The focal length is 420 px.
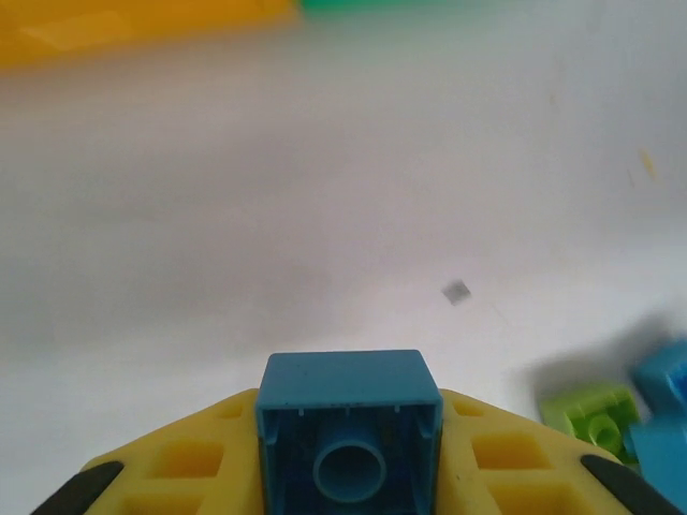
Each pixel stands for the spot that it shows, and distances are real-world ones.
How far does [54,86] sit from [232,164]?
85mm

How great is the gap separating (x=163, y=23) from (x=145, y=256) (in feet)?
0.308

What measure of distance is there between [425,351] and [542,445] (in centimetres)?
12.4

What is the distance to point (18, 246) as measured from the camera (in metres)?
0.177

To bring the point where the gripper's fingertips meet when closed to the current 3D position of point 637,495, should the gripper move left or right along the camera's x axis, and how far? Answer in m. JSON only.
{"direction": "right", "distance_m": 0.036}

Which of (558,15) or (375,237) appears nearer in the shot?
(375,237)

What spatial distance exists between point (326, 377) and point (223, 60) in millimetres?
169

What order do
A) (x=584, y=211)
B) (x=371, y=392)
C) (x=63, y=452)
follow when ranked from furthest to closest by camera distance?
(x=584, y=211) → (x=63, y=452) → (x=371, y=392)

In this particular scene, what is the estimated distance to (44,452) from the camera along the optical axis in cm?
17.1

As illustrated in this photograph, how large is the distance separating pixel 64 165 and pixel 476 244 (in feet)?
0.617

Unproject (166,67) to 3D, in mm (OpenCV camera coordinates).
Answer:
(-81, -87, 191)

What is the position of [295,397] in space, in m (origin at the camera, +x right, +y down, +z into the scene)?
(-0.008, 0.024, 0.073)

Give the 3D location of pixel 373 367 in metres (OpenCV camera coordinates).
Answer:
(0.006, 0.022, 0.083)

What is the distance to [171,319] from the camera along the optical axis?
181mm

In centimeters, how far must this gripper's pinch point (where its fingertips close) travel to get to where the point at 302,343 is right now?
9.5

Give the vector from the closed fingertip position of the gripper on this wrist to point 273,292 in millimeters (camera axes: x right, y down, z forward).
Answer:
(-33, -19, 94)

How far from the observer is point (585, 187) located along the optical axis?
20.8 centimetres

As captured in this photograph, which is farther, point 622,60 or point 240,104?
point 622,60

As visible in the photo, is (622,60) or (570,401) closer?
(570,401)

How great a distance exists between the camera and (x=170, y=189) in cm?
18.6

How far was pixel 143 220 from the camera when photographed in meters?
0.184

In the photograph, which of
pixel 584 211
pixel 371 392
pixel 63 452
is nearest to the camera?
pixel 371 392

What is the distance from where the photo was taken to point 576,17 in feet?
0.711

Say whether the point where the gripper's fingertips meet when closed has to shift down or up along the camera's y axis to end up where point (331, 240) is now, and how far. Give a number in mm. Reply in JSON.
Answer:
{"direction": "up", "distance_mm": 42}

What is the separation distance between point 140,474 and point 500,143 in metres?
0.199

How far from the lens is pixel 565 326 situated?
20.1 cm

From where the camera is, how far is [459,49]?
208 mm
